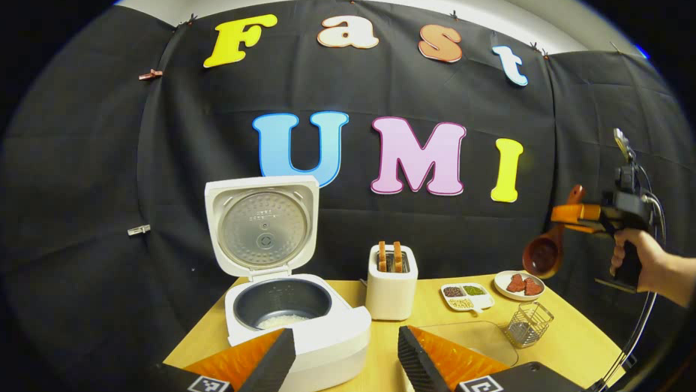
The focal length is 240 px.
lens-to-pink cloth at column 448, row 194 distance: can't see any pink cloth
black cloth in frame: yes
